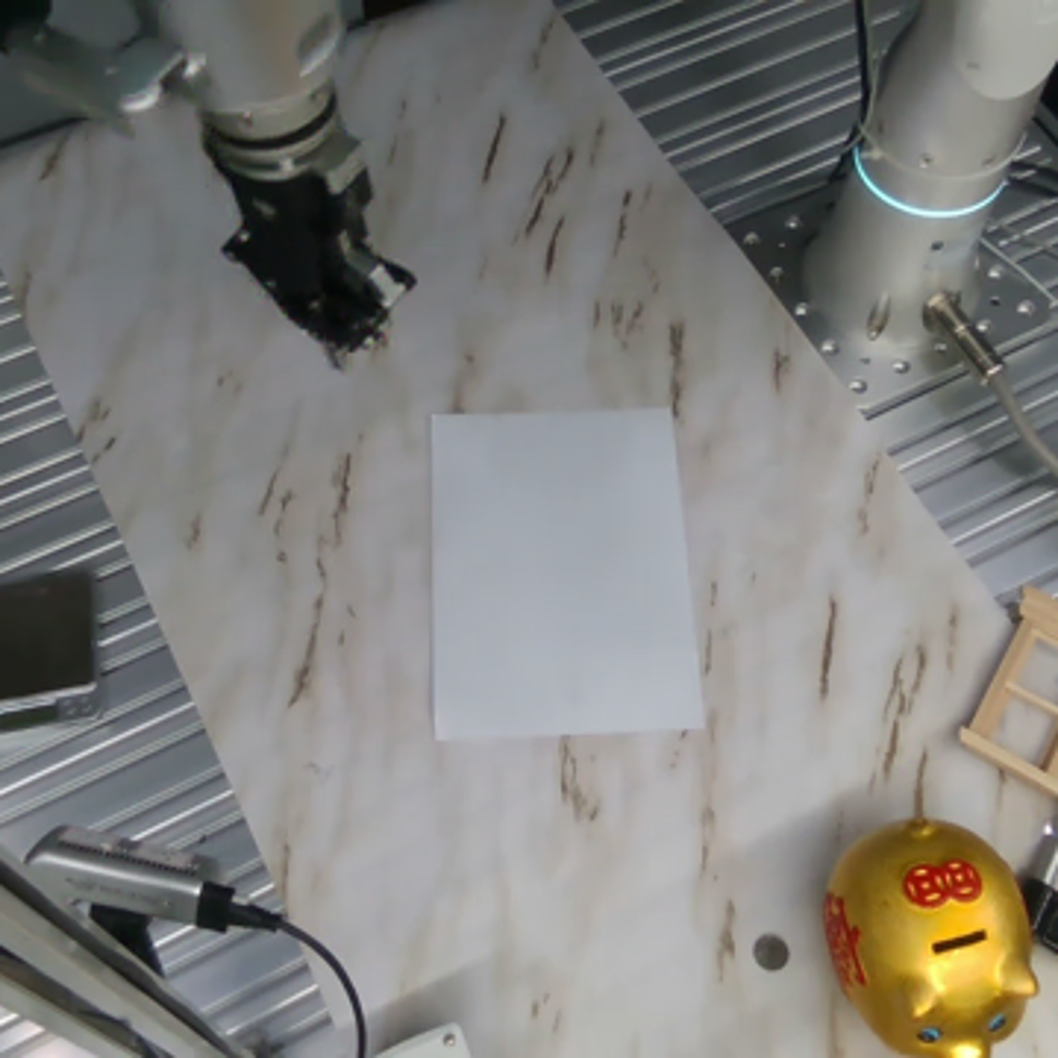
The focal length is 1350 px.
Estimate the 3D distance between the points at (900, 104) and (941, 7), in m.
0.095
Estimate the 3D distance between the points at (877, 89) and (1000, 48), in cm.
13.4
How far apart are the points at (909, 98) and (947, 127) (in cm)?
3.6
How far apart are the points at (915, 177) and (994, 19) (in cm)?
17.3
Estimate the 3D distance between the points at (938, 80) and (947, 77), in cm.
0.8
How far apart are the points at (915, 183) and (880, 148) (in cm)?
3.9
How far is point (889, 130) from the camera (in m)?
1.036
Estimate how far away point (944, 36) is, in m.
0.938
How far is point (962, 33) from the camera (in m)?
0.918
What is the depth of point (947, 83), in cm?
96.6
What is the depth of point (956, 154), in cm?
101.8
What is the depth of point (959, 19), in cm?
90.9
